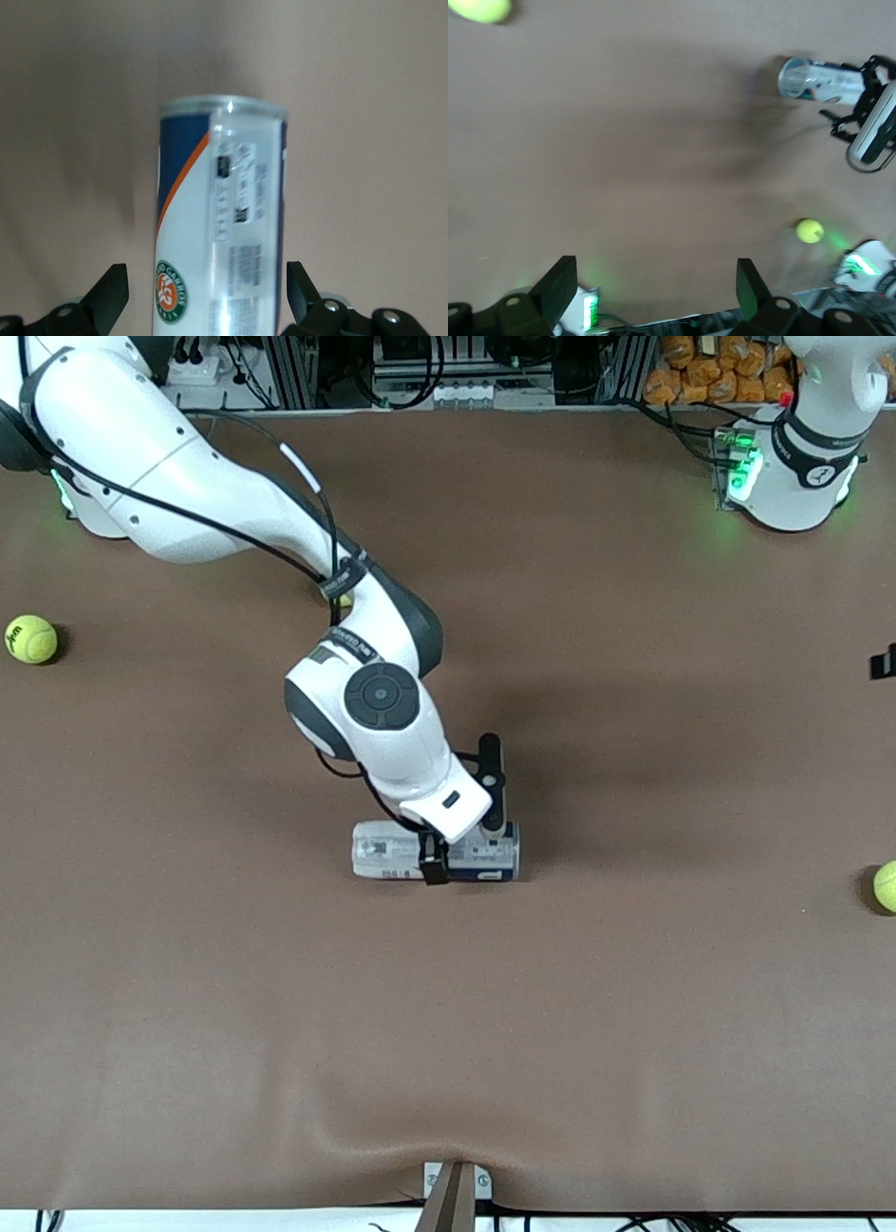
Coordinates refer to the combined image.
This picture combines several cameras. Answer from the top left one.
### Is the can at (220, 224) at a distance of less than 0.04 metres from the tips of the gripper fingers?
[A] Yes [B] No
[B]

